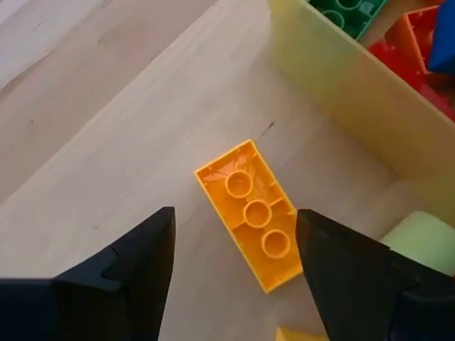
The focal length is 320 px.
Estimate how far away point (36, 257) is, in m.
0.172
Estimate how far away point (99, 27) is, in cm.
18.4
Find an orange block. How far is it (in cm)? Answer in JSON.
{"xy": [256, 209], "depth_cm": 14.6}
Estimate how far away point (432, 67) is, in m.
0.140
